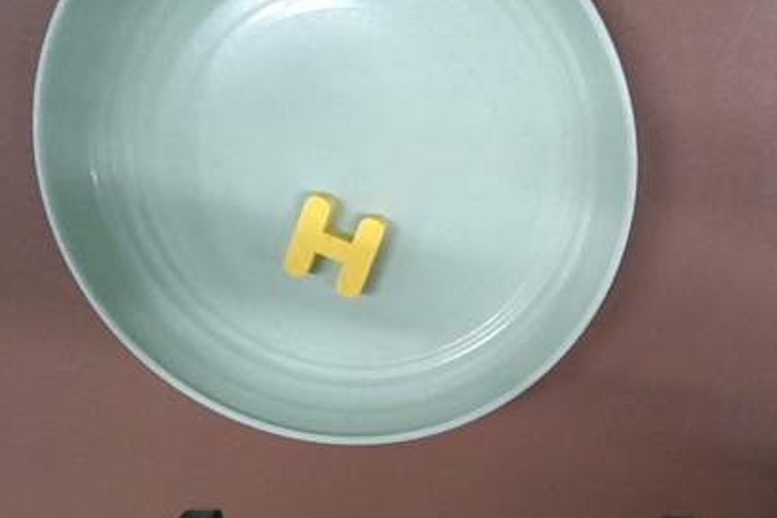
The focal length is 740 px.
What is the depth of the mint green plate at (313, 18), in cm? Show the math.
Actual size ≈ 19.6 cm
Opposite edges: (35, 142), (635, 142)
Size in pixels = 635 − 35 = 600 px
Depth = focal length × actual size / size in pixels = 740 × 19.6 / 600 = 24.2 cm
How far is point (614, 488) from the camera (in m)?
0.308
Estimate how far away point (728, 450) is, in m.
0.301
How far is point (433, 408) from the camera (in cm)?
27.3
